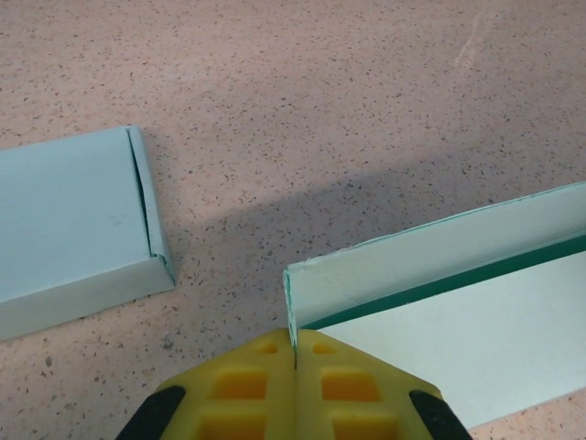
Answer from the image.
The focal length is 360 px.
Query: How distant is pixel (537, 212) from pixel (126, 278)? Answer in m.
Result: About 0.189 m.
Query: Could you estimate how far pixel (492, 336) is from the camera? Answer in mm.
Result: Depth: 115 mm.
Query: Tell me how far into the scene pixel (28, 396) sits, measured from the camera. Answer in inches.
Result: Its depth is about 7.4 in.
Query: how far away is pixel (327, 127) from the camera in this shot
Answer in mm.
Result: Pixel (327, 127) sits about 304 mm away.
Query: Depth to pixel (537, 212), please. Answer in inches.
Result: It's about 4.3 in away.
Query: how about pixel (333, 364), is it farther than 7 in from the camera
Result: no
